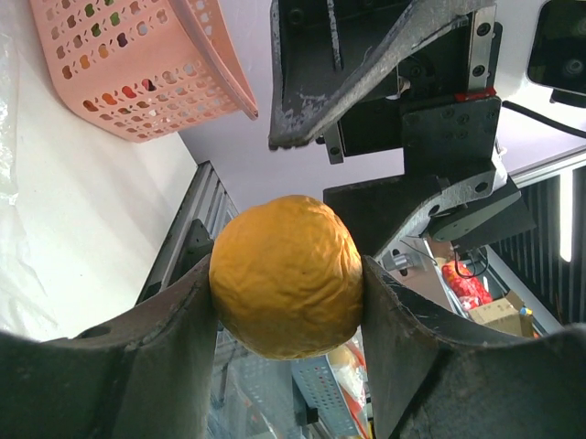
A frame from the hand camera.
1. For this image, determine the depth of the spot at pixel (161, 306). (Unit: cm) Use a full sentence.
In camera coordinates, the spot at pixel (161, 306) has a depth of 9.2 cm.
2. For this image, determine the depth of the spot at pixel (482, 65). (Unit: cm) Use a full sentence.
Seen from the camera, the spot at pixel (482, 65) lies at a depth of 17.8 cm.
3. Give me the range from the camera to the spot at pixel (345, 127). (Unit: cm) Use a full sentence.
In camera coordinates, the spot at pixel (345, 127) has a depth of 21.7 cm.
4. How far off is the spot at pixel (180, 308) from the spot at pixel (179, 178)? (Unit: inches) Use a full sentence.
The spot at pixel (179, 178) and the spot at pixel (180, 308) sit about 20.9 in from each other.
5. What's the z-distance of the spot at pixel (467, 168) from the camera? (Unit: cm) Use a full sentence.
Relative to the camera, the spot at pixel (467, 168) sits at a depth of 20.5 cm.
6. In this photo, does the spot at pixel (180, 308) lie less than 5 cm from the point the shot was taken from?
no
